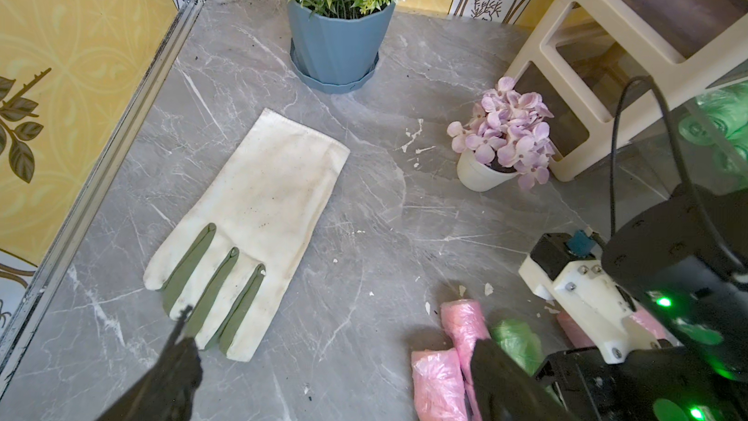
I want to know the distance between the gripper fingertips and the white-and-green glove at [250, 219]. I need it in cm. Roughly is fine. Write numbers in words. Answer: twenty-seven centimetres
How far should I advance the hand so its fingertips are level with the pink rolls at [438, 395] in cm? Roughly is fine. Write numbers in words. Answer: nine centimetres
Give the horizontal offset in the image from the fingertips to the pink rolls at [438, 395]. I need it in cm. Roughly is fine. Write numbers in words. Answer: right nine centimetres
